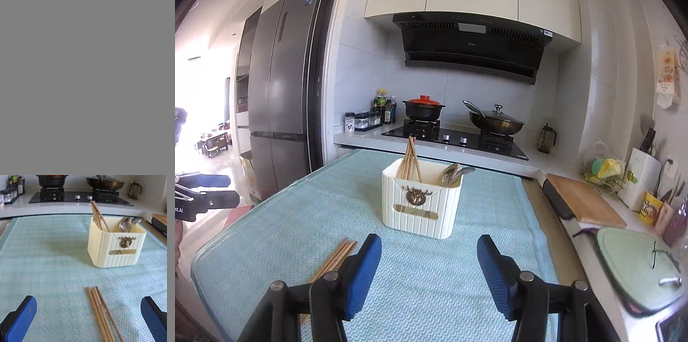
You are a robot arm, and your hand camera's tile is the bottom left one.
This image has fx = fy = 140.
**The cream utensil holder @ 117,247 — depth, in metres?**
0.396 m

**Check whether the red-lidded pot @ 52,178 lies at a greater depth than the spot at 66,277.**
yes

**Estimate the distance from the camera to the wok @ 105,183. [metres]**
0.893 m

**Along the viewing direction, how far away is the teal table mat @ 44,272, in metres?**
0.398 m

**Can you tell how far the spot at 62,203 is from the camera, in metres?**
0.816 m

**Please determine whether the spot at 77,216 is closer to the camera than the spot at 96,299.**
no

